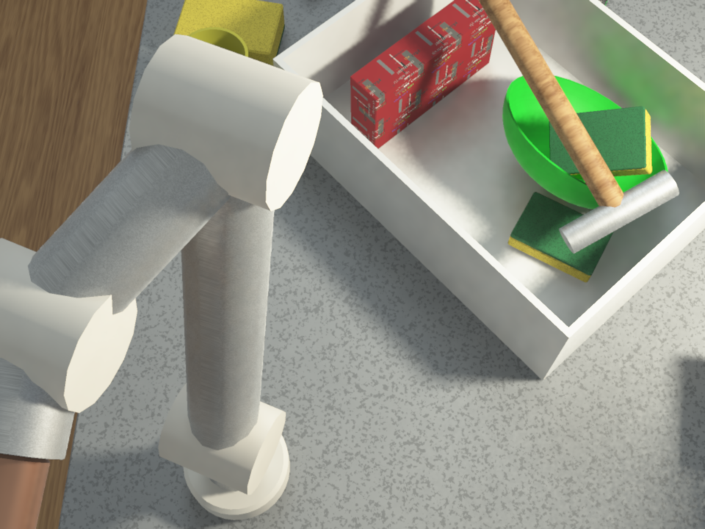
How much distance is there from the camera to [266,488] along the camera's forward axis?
0.838 metres

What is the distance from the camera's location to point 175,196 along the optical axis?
484 millimetres

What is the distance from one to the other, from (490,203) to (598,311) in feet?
0.703

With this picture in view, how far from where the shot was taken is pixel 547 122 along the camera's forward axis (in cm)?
102.4

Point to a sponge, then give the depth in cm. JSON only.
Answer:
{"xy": [548, 241], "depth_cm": 95.4}

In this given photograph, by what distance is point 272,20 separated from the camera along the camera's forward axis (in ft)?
3.464

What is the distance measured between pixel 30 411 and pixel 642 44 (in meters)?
0.720

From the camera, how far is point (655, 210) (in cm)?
99.7

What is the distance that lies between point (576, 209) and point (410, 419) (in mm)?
294

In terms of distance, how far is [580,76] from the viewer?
1061 mm

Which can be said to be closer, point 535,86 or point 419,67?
point 535,86

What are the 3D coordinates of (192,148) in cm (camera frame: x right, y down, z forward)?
(-8.2, -6.0, 47.8)

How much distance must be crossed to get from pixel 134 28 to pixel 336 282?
139.5 centimetres

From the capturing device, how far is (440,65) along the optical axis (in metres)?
0.988

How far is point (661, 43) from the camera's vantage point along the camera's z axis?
1.095 meters

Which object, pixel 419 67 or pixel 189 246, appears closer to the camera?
pixel 189 246

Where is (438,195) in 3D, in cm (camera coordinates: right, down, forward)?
(9.2, -7.4, 100.3)

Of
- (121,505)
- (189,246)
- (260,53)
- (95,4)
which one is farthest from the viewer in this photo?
(95,4)

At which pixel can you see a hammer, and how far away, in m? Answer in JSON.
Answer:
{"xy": [576, 140], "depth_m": 0.866}
